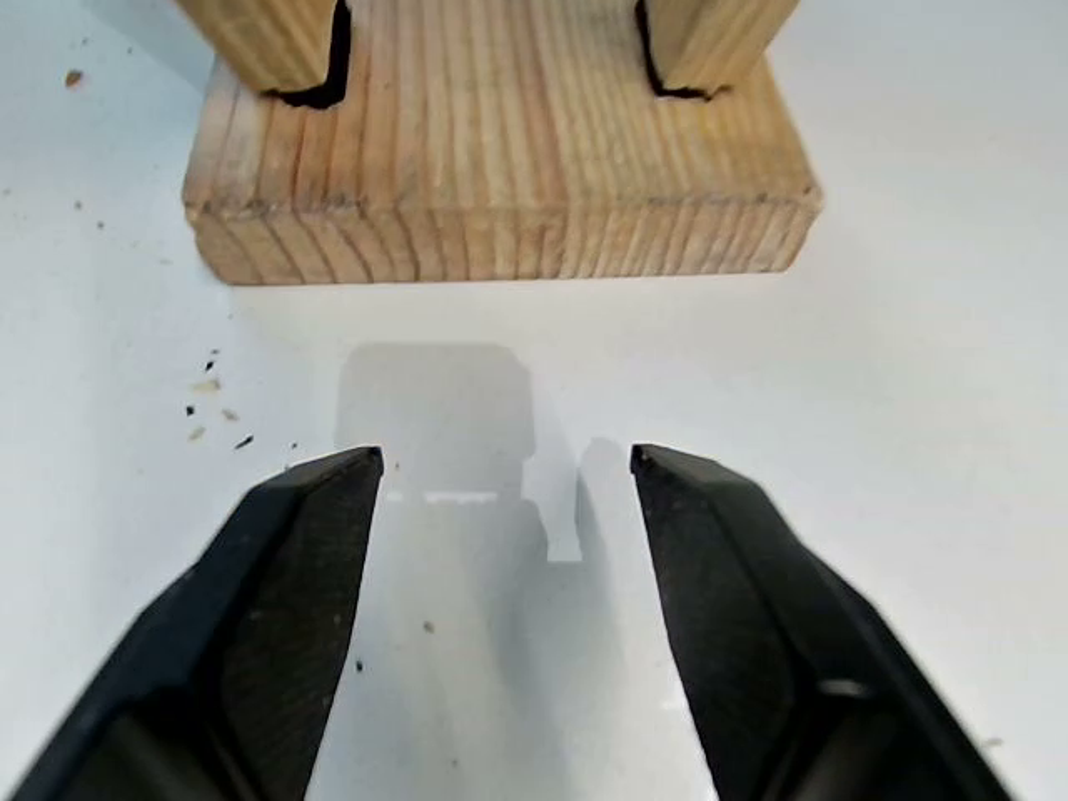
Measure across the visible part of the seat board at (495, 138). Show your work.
Actual span ≈ 15.9 cm
Edge pixels: (194, 145), (797, 133)
Apparent span = √((797 - 194)² + (145 - 133)²) = 603 px
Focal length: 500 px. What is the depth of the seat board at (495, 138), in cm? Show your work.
Distance = focal length × actual span / apparent span = 500 × 15.9 / 603 = 13.2 cm
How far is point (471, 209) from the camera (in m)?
0.126
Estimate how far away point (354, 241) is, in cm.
13.1
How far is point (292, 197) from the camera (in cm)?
12.3
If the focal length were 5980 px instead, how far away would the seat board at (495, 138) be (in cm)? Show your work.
Distance = focal length × actual span / apparent span = 5980 × 15.9 / 603 = 157.7 cm
